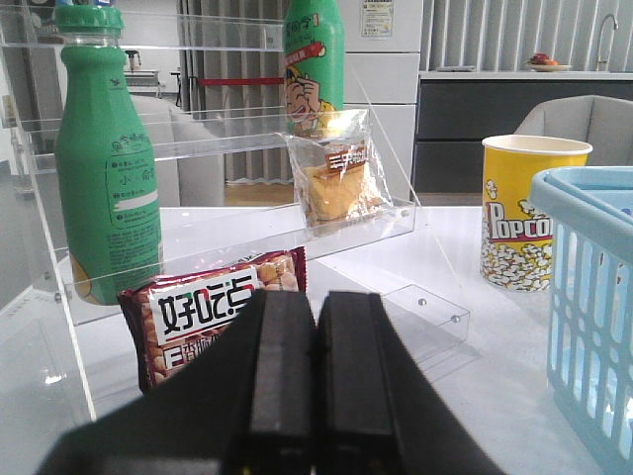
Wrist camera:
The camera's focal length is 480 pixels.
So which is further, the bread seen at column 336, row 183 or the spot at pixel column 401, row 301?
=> the spot at pixel column 401, row 301
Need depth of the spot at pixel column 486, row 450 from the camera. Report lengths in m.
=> about 0.359 meters
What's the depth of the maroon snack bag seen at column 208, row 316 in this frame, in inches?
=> about 13.4 inches
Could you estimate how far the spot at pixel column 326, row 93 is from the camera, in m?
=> about 0.506 meters
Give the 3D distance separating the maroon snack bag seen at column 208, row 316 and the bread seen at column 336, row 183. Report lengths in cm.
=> about 19.5 centimeters
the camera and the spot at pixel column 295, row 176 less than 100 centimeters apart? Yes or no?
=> yes
